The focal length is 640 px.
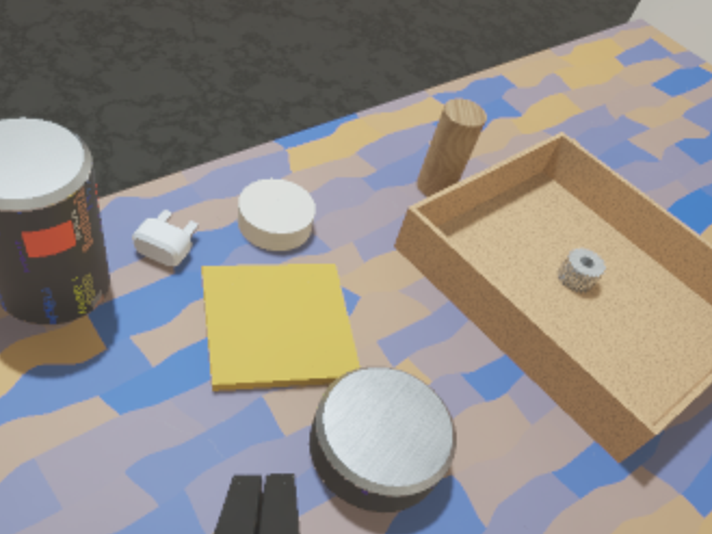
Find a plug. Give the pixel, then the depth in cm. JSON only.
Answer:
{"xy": [163, 238], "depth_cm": 44.6}

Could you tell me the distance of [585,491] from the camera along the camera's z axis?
40.8 cm

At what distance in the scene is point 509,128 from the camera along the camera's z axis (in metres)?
0.658

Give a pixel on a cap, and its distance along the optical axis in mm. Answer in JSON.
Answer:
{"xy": [275, 215], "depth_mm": 487}

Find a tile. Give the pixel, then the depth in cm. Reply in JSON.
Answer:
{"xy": [275, 325], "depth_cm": 43.4}

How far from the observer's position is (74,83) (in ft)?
5.860

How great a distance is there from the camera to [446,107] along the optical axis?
52.2cm

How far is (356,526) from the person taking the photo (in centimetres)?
36.0

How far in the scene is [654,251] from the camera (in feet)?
1.850

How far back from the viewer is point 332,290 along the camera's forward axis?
46.4 cm

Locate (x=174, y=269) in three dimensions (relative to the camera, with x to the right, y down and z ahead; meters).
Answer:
(-0.132, 0.002, 0.458)

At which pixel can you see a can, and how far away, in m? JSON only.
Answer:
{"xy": [381, 439], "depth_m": 0.363}

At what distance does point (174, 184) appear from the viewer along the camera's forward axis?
0.514 m

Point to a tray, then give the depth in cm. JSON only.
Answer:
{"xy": [615, 325], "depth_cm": 50.7}

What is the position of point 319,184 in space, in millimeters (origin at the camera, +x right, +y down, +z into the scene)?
(-32, -66, 549)

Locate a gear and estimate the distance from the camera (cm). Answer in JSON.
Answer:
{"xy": [581, 271], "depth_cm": 50.9}
